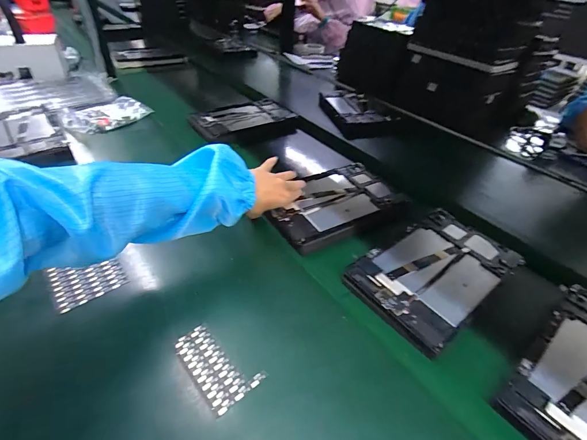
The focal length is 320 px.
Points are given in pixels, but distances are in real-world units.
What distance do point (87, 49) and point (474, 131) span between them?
1587 millimetres

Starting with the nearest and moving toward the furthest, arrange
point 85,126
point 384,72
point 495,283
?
point 495,283, point 85,126, point 384,72

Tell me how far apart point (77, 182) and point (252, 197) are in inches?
8.16

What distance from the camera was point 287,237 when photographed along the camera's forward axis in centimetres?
48.6

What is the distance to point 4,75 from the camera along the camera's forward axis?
0.909 meters

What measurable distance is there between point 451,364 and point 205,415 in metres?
0.273

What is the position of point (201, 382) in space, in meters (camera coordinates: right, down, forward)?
(-0.097, 0.173, 0.341)

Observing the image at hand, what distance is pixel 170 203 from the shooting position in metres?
0.359

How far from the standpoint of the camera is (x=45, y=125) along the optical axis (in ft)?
2.276

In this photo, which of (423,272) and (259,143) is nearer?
(423,272)

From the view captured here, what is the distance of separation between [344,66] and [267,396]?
110.4 cm

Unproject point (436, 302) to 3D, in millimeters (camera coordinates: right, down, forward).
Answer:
(181, 105, 407)

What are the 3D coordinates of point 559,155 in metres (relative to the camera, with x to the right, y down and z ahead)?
(0.631, -0.154, 0.765)

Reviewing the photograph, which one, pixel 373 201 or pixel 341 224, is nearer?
pixel 341 224

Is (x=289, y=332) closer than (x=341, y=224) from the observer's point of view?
Yes

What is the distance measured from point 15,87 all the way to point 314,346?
1.078m

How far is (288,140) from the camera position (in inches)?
31.51

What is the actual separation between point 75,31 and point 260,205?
158.1 centimetres

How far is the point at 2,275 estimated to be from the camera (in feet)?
0.749

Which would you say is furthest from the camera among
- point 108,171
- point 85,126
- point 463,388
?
point 85,126

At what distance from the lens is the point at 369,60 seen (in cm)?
108.8

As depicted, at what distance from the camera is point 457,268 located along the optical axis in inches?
17.98

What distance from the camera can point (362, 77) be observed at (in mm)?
1142
